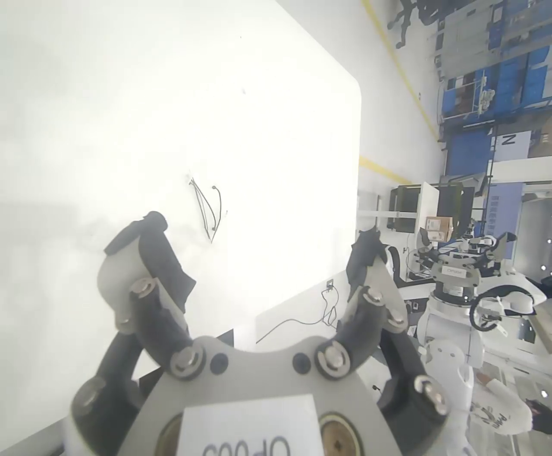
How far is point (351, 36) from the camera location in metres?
1.777

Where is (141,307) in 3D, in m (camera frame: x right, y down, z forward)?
(-0.046, 0.030, 0.071)

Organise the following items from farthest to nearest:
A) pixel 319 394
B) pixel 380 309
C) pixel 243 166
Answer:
pixel 243 166, pixel 380 309, pixel 319 394

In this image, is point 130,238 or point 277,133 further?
point 277,133

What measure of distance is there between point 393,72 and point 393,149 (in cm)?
94.6

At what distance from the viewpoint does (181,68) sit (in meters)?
0.258

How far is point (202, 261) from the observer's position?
300 mm

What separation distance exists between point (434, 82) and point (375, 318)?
18.843 ft

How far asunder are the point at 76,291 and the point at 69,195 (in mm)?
101

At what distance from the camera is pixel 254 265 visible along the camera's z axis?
1.228ft

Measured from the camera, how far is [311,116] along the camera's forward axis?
45.3 centimetres

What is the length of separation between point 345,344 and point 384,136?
3081mm

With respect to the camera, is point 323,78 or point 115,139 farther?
point 323,78

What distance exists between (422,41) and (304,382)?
4990mm

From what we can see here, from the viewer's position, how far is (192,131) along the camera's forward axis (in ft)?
0.901

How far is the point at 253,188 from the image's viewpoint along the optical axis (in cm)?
35.7

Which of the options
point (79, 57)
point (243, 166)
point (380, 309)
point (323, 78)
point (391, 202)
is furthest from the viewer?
point (391, 202)

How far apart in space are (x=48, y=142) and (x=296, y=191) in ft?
1.252

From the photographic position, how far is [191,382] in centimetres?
5.6

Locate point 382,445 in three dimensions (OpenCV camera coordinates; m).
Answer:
(0.028, 0.053, 0.047)

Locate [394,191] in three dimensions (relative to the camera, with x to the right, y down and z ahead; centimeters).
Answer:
(185.9, -49.6, 276.3)

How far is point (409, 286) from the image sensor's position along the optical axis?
206.9cm

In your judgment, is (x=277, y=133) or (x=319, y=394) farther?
(x=277, y=133)
